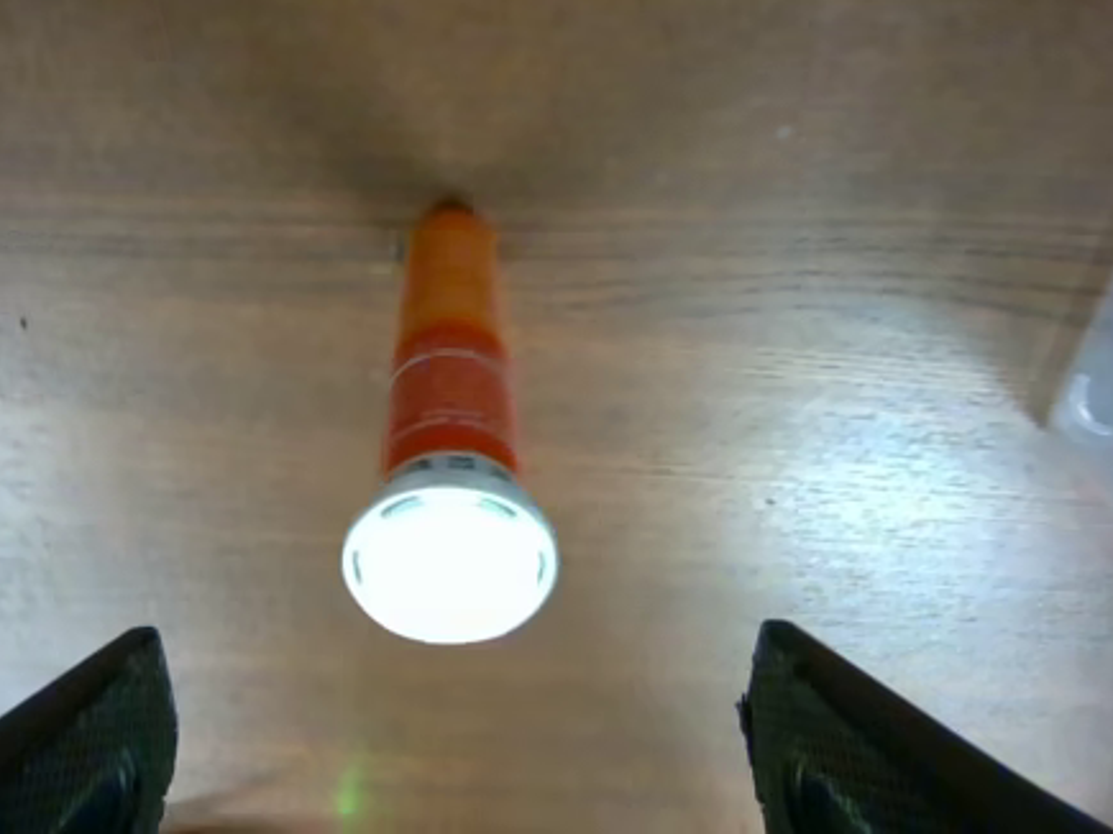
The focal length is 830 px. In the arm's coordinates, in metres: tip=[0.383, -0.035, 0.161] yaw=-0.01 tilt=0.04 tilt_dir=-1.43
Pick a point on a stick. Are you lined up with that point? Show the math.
Stick: pixel (449, 466)
Where the gripper would land: (462, 413)
Offset right in the image ≈ -0.002 m
Offset up in the image ≈ -0.004 m
Image right, in the arm's axes = (cos(yaw), sin(yaw)) = (cos(-0.01), sin(-0.01)) = (1.000, -0.010)
Image up, in the arm's axes = (-sin(yaw), cos(yaw)) = (0.010, 1.000)
Move = offset right · image right + offset up · image up = -0.002 · (1.000, -0.010) + (-0.004) · (0.010, 1.000) = (-0.002, -0.004) m
New position = tip + move = (0.383, -0.035) + (-0.002, -0.004) = (0.381, -0.039) m
Length of the move = √((-0.002)² + (-0.004)²) = 0.004 m
Lined up (within 0.02 m)? 0.004 < 0.02, so yes
